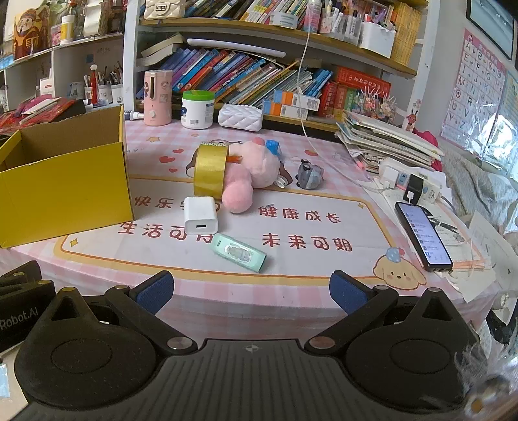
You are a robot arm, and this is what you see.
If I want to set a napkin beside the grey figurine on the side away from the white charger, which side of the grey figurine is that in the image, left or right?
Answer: Right
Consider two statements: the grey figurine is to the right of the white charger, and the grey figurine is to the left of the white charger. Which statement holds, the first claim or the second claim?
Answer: The first claim
